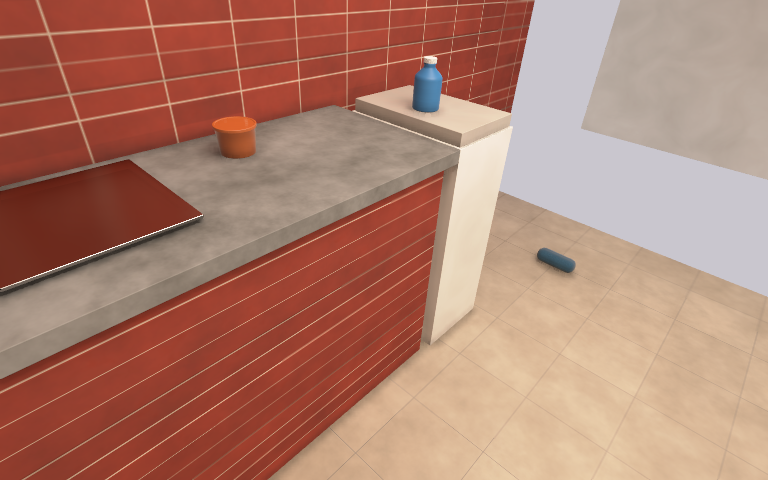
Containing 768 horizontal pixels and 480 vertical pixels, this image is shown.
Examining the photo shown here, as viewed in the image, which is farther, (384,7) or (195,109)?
(384,7)

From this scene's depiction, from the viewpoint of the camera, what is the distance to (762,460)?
1.564 m

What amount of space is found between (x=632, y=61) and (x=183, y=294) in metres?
4.520

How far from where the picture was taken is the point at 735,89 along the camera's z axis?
3607 mm

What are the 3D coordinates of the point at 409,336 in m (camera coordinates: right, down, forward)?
(0.105, 0.398, 1.784)

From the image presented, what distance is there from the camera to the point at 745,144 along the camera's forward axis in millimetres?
3699

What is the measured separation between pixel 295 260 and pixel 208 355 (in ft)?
0.969

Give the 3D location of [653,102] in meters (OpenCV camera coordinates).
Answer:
(2.513, -1.282, 4.038)

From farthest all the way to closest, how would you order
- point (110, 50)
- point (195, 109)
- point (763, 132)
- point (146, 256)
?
point (763, 132) > point (195, 109) > point (110, 50) > point (146, 256)

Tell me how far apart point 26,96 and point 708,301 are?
9.668 feet

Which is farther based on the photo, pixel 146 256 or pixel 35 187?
pixel 35 187

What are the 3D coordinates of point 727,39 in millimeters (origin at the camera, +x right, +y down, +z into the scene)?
(2794, -1631, 3522)

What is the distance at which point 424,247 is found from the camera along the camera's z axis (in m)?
1.561

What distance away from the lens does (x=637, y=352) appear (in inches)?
77.57

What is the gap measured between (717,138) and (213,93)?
4271mm

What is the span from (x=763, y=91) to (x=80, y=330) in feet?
15.472

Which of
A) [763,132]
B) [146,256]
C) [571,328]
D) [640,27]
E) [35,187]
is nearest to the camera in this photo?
[146,256]

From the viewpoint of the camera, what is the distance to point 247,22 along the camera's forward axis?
53.50 inches

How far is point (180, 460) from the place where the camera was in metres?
1.076

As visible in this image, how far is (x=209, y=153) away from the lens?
4.265 ft

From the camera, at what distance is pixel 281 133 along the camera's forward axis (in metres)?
1.466

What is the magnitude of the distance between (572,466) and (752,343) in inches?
49.39

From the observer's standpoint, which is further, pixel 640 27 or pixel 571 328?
pixel 640 27
